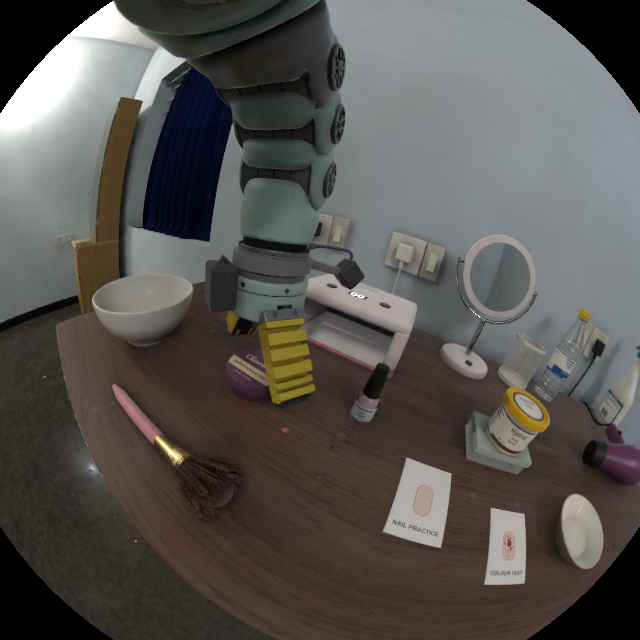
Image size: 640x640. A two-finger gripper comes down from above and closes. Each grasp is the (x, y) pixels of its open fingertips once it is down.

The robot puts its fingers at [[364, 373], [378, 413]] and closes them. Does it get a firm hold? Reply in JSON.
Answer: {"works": true}

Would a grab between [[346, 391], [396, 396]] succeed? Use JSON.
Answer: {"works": true}

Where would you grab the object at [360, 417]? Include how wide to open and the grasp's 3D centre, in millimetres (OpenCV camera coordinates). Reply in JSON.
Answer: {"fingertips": [[353, 385], [389, 400]], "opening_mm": 38, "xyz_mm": [50, 71, 212]}

